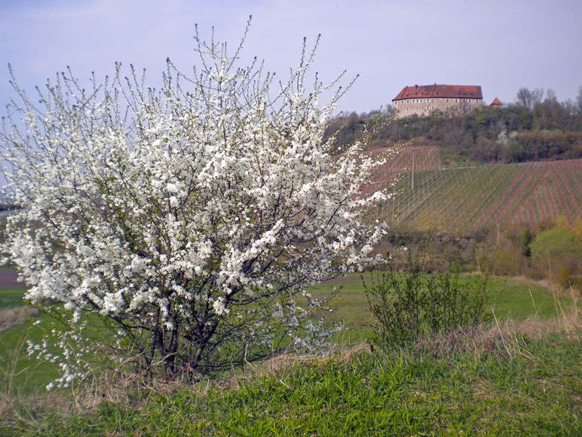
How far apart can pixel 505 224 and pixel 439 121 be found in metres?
10.1

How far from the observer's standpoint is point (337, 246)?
14.7ft

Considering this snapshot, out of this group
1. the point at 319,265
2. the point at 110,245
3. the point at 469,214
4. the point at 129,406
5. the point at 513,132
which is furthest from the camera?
the point at 513,132

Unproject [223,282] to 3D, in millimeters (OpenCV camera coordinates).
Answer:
(-762, 727, 4486)

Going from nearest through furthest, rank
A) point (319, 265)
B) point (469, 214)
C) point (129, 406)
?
point (129, 406) → point (319, 265) → point (469, 214)

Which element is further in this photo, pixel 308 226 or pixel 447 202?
pixel 447 202

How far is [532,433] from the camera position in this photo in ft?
9.31

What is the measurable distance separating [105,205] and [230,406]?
3.15 metres

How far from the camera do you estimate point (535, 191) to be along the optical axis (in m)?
41.1

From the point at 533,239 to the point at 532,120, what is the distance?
28.3 metres

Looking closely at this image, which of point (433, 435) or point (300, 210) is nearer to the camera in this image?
point (433, 435)

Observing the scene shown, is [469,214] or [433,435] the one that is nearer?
[433,435]

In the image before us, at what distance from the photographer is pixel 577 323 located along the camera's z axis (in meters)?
5.29

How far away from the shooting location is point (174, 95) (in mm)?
5119

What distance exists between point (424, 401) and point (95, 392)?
314 centimetres

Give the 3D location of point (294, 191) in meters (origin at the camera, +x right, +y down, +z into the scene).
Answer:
(0.04, -0.31, 4.55)

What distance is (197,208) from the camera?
4.83m

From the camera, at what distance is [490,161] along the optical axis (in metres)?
46.4

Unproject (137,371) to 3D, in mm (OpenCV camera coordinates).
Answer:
(-1790, 1788, 4606)

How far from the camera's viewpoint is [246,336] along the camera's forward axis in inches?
209

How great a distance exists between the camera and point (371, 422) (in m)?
3.02

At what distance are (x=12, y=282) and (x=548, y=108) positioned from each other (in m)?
60.6

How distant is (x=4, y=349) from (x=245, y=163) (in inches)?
656
